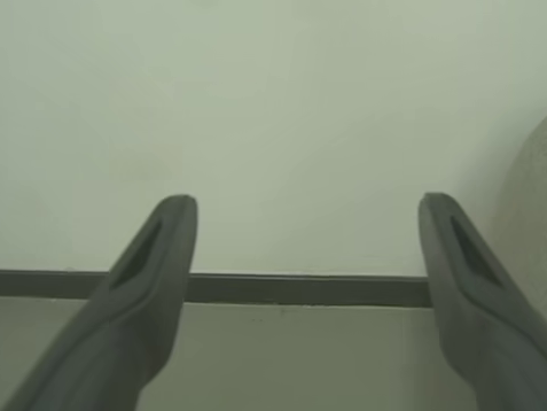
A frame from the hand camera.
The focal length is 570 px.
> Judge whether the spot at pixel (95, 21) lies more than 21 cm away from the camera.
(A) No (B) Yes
(B)
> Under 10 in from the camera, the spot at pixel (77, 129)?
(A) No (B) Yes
(A)
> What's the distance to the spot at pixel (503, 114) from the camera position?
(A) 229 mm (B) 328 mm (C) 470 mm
(C)
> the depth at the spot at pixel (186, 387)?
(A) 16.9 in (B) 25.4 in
(B)
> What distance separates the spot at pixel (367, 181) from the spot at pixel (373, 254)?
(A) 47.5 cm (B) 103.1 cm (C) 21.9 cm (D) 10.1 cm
(D)
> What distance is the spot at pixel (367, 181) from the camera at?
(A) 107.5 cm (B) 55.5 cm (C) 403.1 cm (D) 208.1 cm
(B)
